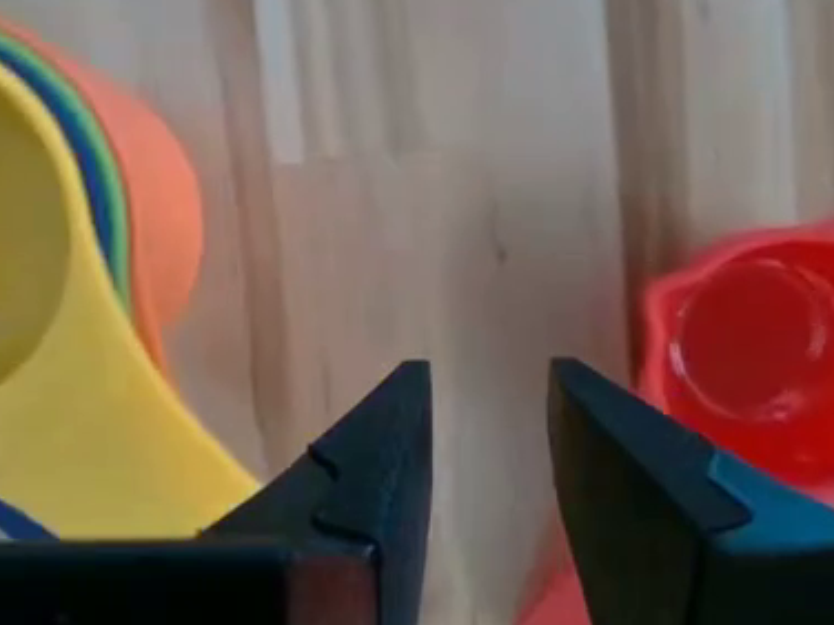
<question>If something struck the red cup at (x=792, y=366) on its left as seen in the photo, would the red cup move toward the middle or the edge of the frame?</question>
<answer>The edge</answer>
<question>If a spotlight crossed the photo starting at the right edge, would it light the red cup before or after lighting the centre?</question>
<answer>Before</answer>
